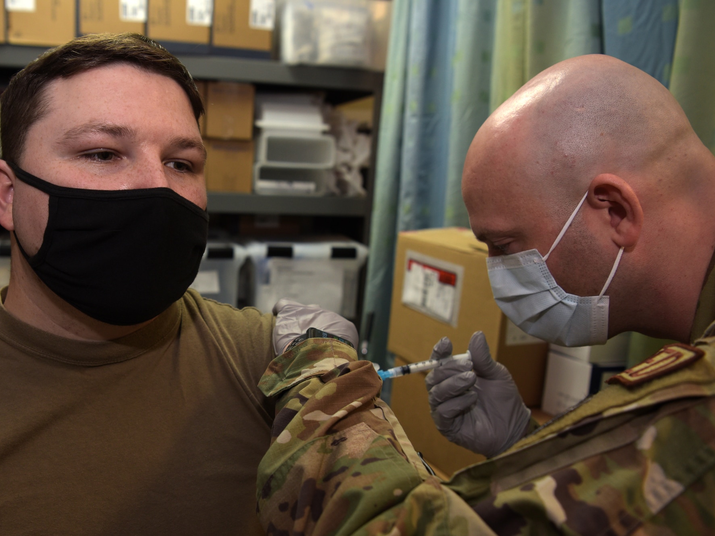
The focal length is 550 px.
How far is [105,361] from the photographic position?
0.86 meters

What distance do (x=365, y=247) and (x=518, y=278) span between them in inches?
57.7

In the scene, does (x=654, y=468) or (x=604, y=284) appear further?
(x=604, y=284)

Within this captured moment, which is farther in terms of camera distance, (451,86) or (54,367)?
(451,86)

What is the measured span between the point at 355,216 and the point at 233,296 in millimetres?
751

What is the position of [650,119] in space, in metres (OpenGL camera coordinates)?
(0.46, 0.23, -0.86)

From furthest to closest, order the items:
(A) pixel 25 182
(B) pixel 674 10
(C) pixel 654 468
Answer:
(B) pixel 674 10, (A) pixel 25 182, (C) pixel 654 468

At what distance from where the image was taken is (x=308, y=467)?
656 mm

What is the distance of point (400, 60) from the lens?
216cm

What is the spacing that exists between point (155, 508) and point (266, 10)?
6.38ft

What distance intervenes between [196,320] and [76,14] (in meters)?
1.60

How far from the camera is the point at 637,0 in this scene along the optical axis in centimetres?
124

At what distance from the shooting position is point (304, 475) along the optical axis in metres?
0.65

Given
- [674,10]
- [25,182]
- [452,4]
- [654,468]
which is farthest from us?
[452,4]

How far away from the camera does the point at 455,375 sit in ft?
3.81

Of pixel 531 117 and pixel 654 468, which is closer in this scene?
pixel 654 468

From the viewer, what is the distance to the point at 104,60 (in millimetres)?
826

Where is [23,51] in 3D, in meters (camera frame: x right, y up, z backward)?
(-1.21, 0.78, -1.95)

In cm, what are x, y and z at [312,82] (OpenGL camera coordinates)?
(-18, 75, -221)

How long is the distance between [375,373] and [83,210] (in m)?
0.49

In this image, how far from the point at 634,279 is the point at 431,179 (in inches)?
51.8

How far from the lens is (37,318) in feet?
2.84

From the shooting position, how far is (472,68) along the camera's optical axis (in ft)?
6.03
